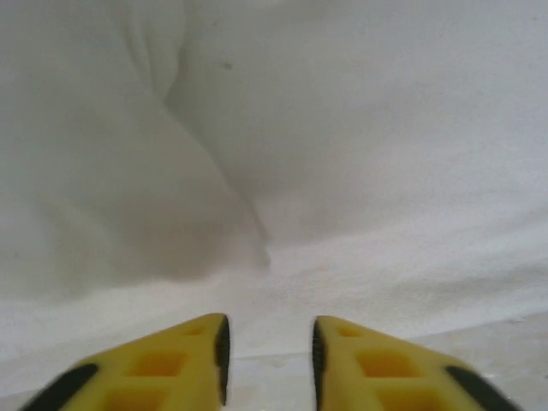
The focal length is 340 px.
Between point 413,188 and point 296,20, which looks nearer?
point 296,20

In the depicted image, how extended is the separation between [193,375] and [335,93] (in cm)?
8.0

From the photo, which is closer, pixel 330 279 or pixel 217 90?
pixel 217 90

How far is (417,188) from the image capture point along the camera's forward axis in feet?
0.375

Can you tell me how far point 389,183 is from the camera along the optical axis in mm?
112

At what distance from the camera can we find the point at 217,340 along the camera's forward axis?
77 millimetres

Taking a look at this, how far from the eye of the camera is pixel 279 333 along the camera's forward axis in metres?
0.138

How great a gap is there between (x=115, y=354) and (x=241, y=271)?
5.8 centimetres

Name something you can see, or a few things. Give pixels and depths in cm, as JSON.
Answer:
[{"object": "t-shirt", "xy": [342, 154], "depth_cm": 10.6}]

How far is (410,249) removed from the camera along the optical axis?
0.126 m

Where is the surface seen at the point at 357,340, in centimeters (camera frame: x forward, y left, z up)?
(7.5, -2.0, -2.9)

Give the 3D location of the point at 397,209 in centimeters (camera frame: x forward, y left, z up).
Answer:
(11.7, -4.5, 0.0)

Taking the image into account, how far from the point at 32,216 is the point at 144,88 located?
55 millimetres

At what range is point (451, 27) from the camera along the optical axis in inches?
3.63

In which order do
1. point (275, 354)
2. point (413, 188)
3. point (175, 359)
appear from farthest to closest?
1. point (275, 354)
2. point (413, 188)
3. point (175, 359)

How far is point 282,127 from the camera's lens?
0.328 feet

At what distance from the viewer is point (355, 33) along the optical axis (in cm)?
9.1

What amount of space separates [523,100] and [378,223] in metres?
0.058
